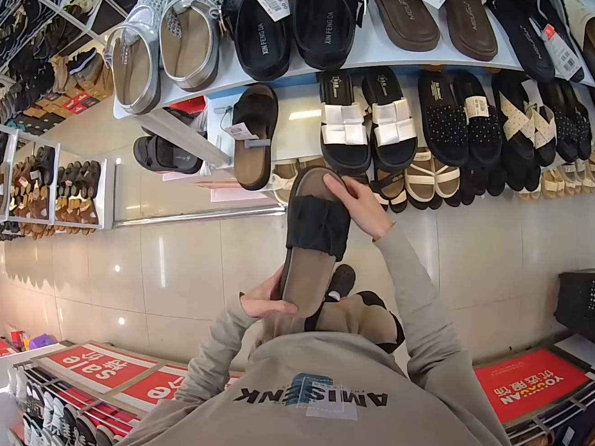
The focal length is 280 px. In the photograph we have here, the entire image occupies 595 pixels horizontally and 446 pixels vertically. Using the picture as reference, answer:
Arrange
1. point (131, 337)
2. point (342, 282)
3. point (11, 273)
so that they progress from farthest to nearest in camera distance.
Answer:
point (11, 273)
point (131, 337)
point (342, 282)

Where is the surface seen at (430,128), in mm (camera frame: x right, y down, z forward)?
(290, -198, 531)

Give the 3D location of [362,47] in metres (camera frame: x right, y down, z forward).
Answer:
(0.081, -0.201, 0.275)

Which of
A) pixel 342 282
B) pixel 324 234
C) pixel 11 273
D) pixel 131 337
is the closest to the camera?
pixel 324 234

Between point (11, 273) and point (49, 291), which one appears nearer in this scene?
point (49, 291)

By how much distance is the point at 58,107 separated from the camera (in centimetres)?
165.7

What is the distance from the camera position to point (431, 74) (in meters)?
0.542

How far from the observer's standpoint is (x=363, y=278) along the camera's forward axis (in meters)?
1.401

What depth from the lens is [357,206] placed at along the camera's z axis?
0.421 meters

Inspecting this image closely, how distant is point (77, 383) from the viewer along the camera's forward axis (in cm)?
90.8

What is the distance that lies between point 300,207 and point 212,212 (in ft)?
4.168

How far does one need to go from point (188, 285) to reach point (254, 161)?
48.38 inches

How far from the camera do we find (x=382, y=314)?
1.892ft

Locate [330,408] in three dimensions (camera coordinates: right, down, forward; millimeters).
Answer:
(44, 213, 273)

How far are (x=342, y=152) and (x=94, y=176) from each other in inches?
70.34

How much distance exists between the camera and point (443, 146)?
52.0 cm

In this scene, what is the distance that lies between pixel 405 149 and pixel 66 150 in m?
2.438

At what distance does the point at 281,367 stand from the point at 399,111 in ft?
1.670

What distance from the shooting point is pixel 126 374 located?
1.165m

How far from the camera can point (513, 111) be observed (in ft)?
1.544

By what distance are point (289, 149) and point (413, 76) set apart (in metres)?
0.361

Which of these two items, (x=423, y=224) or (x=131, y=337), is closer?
(x=423, y=224)
